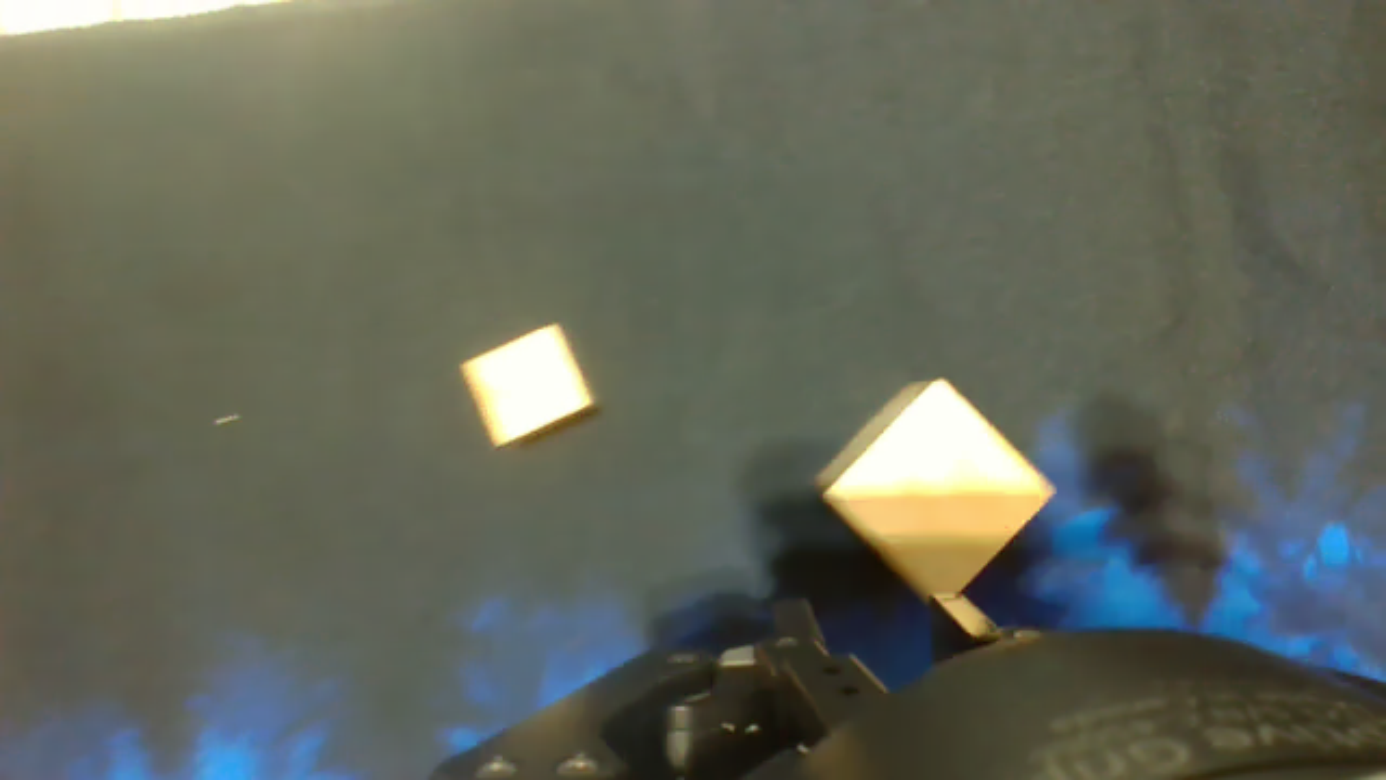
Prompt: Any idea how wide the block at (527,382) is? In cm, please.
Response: about 3.5 centimeters

